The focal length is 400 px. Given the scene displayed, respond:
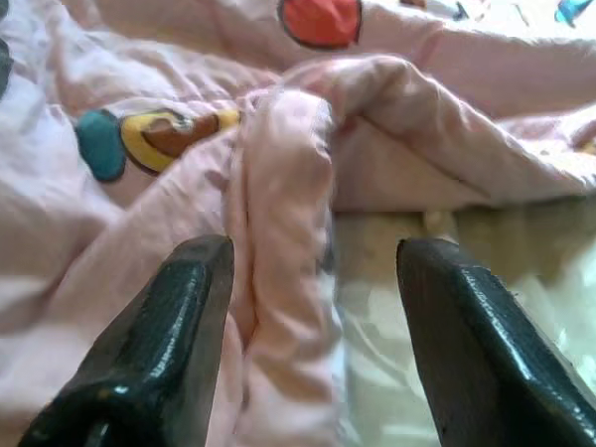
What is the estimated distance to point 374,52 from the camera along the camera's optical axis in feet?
0.99

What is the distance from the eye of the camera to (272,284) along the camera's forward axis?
0.619ft

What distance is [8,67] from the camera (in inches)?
8.42

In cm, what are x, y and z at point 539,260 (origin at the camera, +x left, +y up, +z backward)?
(-16.4, -2.5, -26.7)

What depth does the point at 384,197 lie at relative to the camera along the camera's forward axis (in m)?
0.26

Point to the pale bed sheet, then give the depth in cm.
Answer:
(377,312), 22.7 cm

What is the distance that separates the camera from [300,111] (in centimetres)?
20.1

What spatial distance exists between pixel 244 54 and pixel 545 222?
0.25 meters

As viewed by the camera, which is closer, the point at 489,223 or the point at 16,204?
the point at 16,204

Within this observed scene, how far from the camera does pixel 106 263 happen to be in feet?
0.61

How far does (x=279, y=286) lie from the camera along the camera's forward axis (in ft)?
0.61

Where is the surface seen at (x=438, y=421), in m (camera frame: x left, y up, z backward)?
(-0.028, -0.039, -0.078)

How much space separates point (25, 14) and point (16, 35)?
29 millimetres

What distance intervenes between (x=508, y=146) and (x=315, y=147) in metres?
0.13

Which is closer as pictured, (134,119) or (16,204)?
(16,204)

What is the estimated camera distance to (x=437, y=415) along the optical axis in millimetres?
79

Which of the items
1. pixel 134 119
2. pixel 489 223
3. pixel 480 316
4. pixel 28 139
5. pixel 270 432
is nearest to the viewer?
pixel 480 316

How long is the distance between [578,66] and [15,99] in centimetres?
39.8
